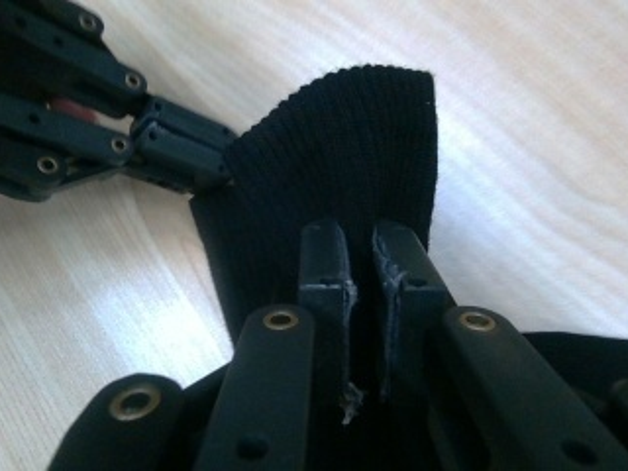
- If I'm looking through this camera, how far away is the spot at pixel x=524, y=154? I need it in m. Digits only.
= 0.169
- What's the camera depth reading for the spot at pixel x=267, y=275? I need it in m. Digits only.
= 0.112
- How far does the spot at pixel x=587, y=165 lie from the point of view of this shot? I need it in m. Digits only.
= 0.165
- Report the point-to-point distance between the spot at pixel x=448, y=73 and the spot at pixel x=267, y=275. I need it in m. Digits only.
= 0.127
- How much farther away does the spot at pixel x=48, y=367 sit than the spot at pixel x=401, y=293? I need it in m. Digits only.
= 0.092
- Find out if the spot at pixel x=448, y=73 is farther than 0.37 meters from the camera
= no
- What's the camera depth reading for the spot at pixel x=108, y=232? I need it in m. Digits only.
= 0.179
